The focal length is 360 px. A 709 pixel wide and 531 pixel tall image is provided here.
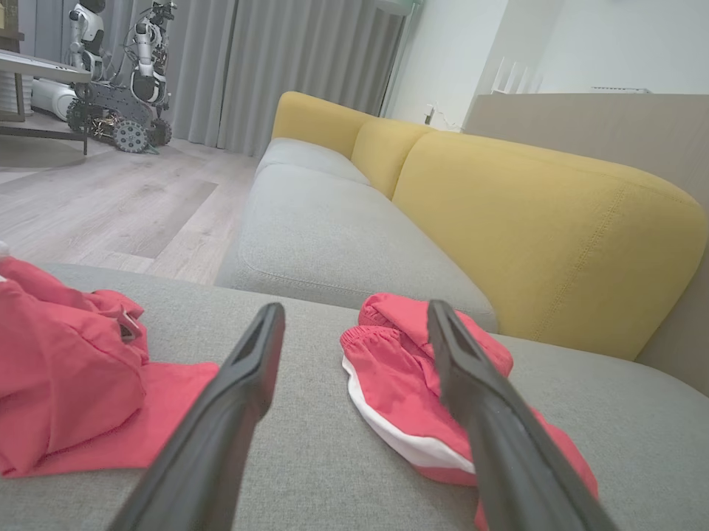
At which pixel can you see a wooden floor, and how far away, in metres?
(65, 198), 1.453 metres

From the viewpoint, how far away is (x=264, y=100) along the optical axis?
11.032 ft

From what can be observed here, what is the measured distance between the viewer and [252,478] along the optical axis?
0.228 metres

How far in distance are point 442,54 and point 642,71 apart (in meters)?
1.331

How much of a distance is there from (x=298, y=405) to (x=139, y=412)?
0.116 m

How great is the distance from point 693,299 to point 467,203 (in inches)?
22.00

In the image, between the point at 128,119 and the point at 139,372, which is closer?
the point at 139,372

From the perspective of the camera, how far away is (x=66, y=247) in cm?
111.5

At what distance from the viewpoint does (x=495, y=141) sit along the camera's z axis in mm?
1129

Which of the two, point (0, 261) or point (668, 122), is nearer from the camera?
point (0, 261)

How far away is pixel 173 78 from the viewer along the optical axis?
3165 millimetres

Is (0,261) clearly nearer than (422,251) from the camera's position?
Yes

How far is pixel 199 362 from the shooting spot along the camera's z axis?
0.311 meters

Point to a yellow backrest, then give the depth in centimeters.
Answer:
[546, 220], 75.0 centimeters

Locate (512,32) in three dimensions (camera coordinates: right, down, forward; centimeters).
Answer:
(74.5, -110.1, 171.4)

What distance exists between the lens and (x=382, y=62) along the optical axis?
3.396 metres

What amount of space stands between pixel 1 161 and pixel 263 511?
2190 mm

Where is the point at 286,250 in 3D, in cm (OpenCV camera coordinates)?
(-12.6, -2.8, 67.9)

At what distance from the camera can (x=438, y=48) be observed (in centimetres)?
237.9
